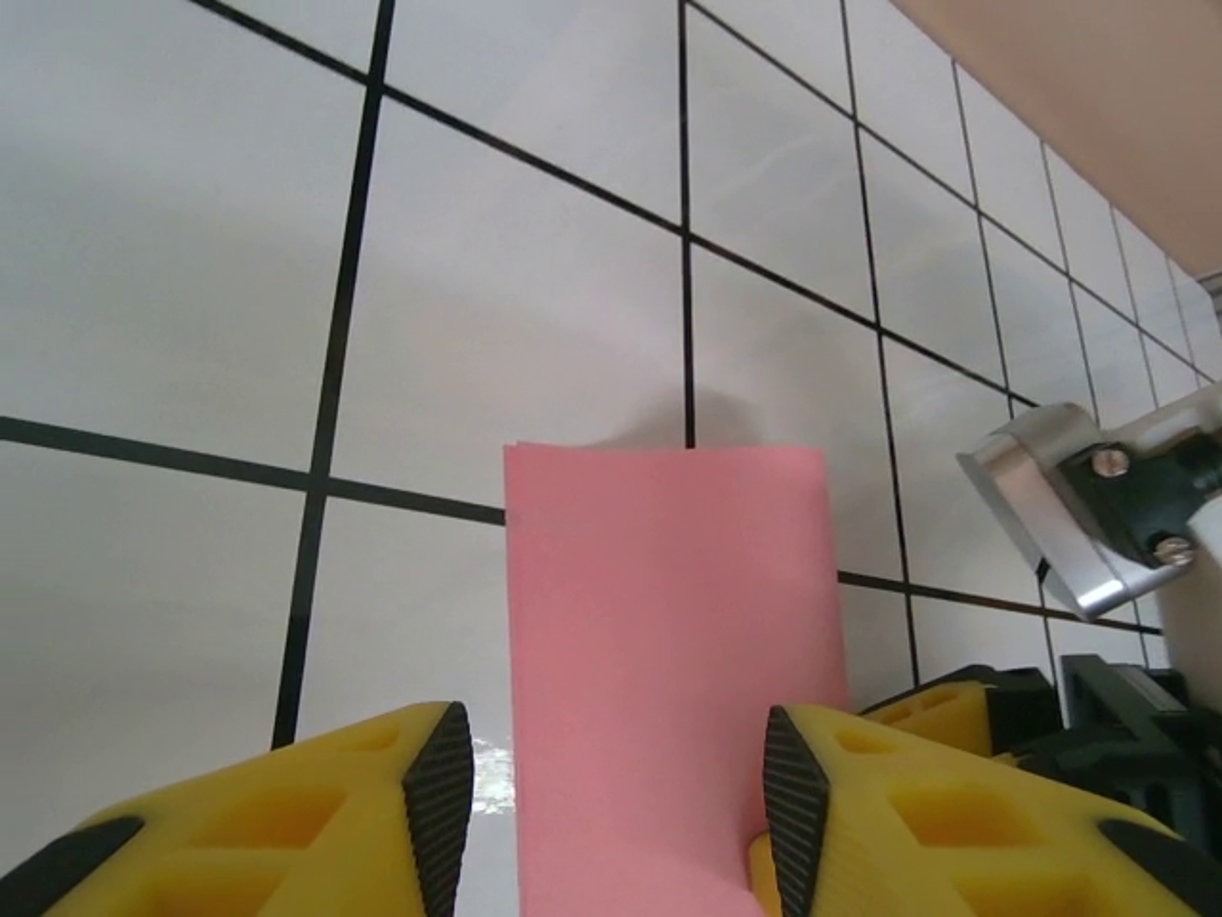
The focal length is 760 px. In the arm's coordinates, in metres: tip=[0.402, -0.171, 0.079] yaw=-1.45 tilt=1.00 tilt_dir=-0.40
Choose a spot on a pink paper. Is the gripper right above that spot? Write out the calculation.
Pink paper: at (673, 574)
Where the gripper would land: (395, 736)
Gap right in the image ≈ 0.070 m
Gap up in the image ≈ 0.041 m
Image right, in the arm's axes = (cos(yaw), sin(yaw)) = (cos(-1.45), sin(-1.45)) = (0.121, -0.993)
Image up, in the arm's axes = (-sin(yaw), cos(yaw)) = (0.993, 0.121)
Move = gap right * image right + gap up * image up = 0.070 * (0.121, -0.993) + 0.041 * (0.993, 0.121) = (0.049, -0.065) m
Target = tip + move = (0.402, -0.171) + (0.049, -0.065) = (0.451, -0.236) m
Length of the move = sqrt(0.049^2 + (-0.065)^2) = 0.081 m
Lined up (within 0.02 m)? 0.081 >= 0.02, so no
